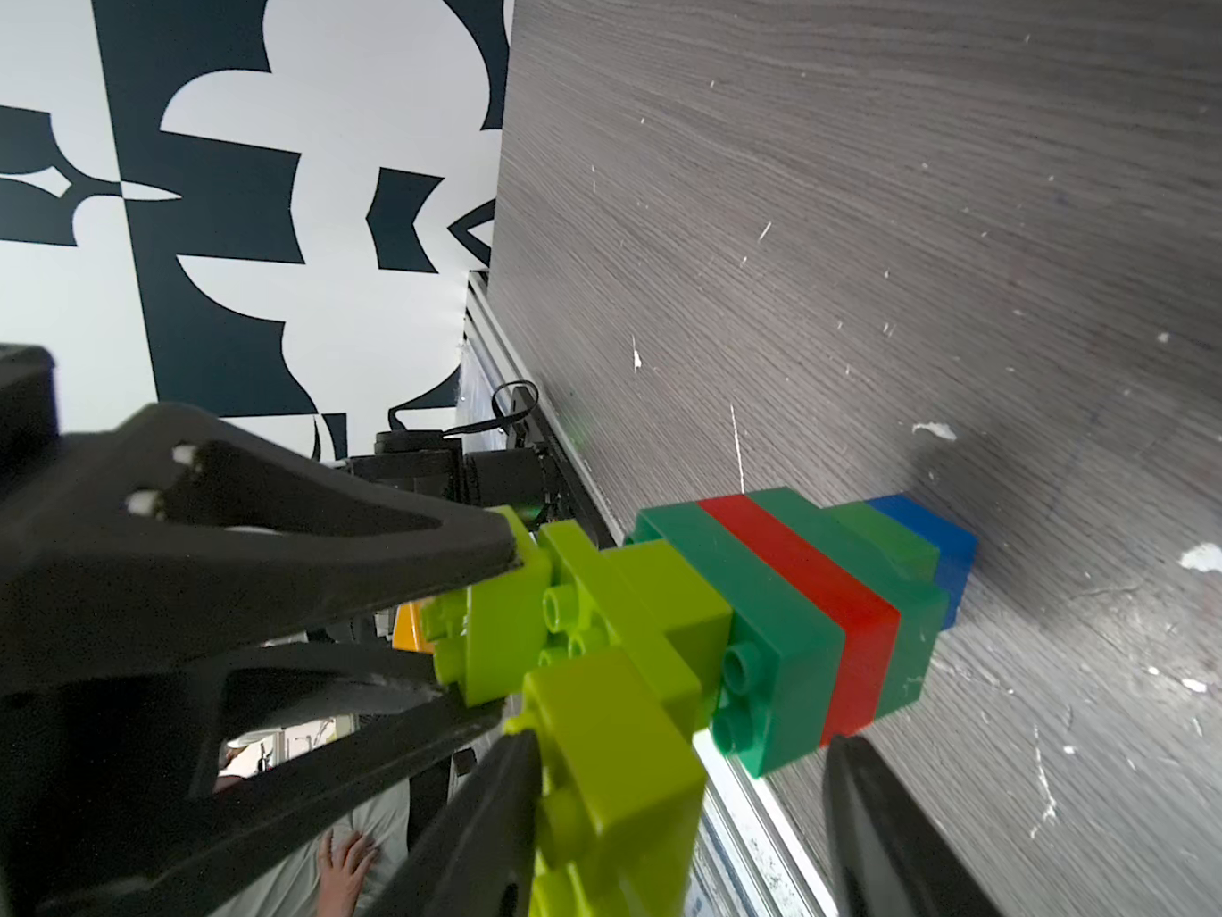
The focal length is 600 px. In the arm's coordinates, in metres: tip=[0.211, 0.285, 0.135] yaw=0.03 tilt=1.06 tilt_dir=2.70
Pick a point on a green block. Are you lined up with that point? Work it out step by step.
Green block: pixel (803, 612)
Going straight down, the gripper lands at: (700, 764)
Error right in the image: about -0.025 m (measured in the arm's xy plane; from this camera angle, the point appears right of the landing spot)
Error up in the image: about 0.007 m
Image right, in the arm's axes = (cos(yaw), sin(yaw)) = (cos(0.03), sin(0.03)) = (1.000, 0.030)
Image up, in the arm's axes = (-sin(yaw), cos(yaw)) = (-0.030, 1.000)
Move = error right * image right + error up * image up = -0.025 * (1.000, 0.030) + 0.007 * (-0.030, 1.000) = (-0.025, 0.006) m
Target = tip + move = (0.211, 0.285) + (-0.025, 0.006) = (0.186, 0.291) m
Length of the move = sqrt((-0.025)^2 + 0.006^2) = 0.026 m
Lined up (within 0.02 m)? 0.026 >= 0.02, so no
